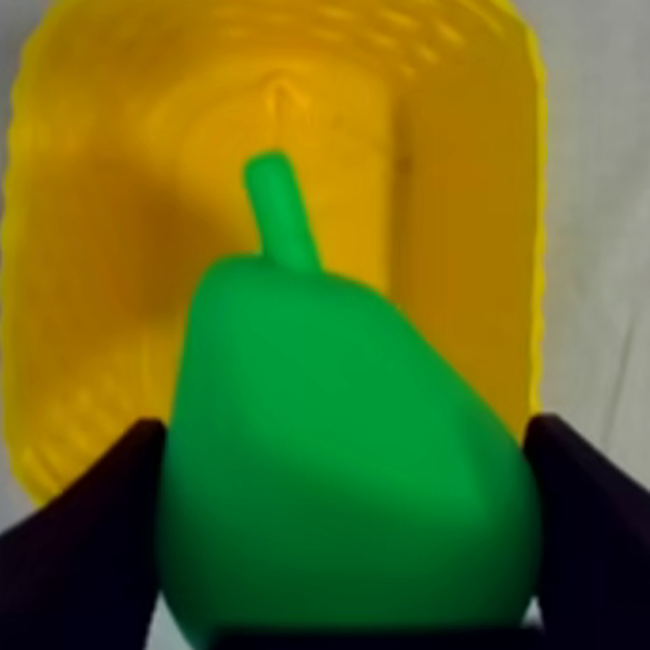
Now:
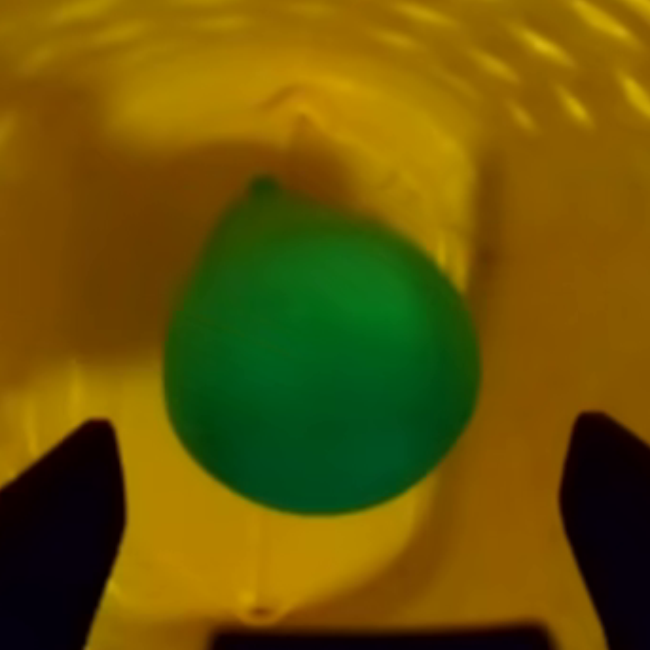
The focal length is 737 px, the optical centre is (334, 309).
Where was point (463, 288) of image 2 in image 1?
[392, 187]
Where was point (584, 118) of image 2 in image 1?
[431, 56]
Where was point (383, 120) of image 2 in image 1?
[331, 88]
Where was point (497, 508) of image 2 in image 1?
[429, 325]
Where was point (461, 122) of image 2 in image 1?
[377, 83]
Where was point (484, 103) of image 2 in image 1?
[386, 67]
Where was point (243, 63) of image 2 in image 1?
[245, 59]
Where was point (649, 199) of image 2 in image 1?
[468, 90]
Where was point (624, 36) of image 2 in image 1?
out of view
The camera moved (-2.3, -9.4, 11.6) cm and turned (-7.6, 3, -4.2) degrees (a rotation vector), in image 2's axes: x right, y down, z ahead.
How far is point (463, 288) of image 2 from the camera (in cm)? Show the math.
Same point in image 1: (392, 187)
Lens distortion: small
Without the rotation = (392, 187) rotated by (7.6, -3, 4.2) degrees = (367, 88)
Disparity in y = 88 − 288 = -200 px
Pixels from centre = 88 − 309 = -221 px
Depth = (focal length × move down − pixels from centre × move ahead) ÷ disparity = (737 × (-9.4) − (-221) × 11.6) ÷ (-200) = (-6927.8 − (-2563.6)) ÷ (-200) = -4364.2 ÷ (-200) = 21.8 cm
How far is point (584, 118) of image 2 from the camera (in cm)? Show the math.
Same point in image 1: (431, 56)
Lens distortion: too large to triangulate
Estimated depth ≈ 15.7 cm
